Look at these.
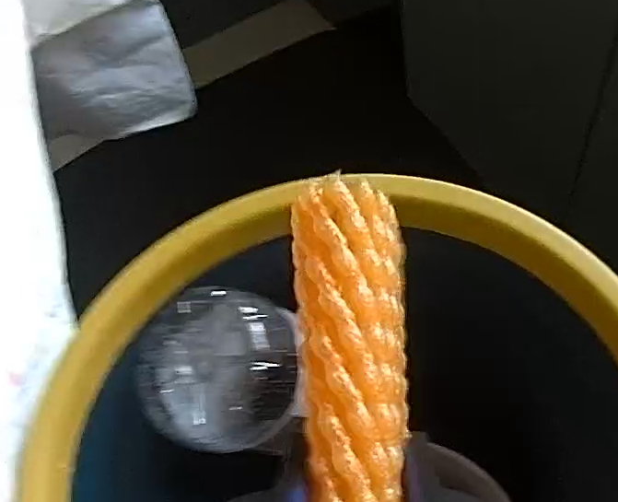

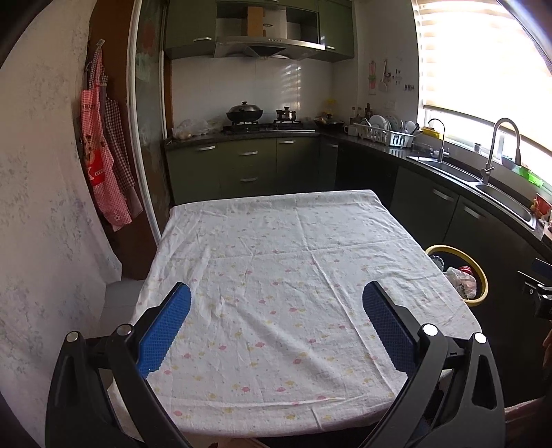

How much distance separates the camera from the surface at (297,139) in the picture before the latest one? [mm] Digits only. 1079
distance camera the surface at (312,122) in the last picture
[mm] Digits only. 1932
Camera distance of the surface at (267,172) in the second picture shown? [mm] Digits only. 1692
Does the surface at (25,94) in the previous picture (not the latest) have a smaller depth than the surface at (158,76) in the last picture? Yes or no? yes
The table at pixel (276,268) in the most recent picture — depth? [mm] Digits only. 375
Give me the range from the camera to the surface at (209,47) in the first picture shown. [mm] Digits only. 1310
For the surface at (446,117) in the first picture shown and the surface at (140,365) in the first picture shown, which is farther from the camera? surface at (446,117) in the first picture shown
